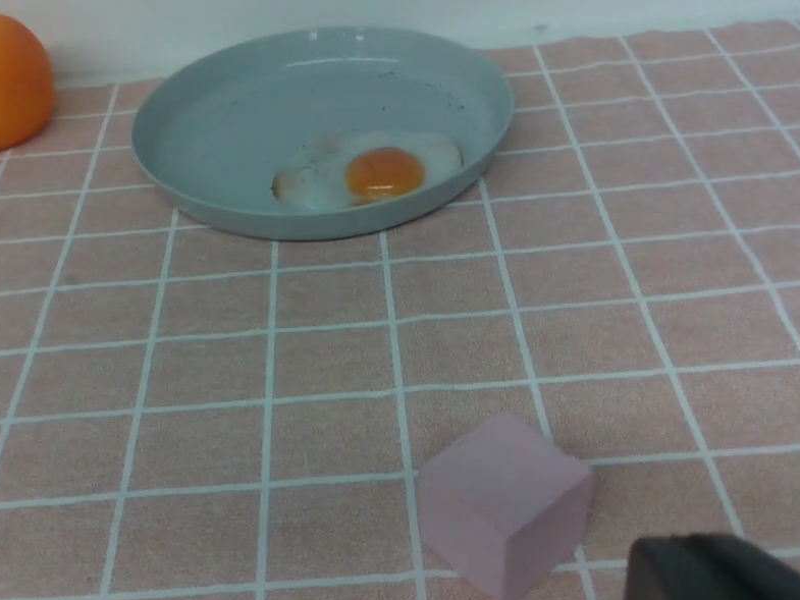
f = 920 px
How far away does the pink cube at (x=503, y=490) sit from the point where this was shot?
10.0 inches
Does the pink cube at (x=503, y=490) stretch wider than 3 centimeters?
yes
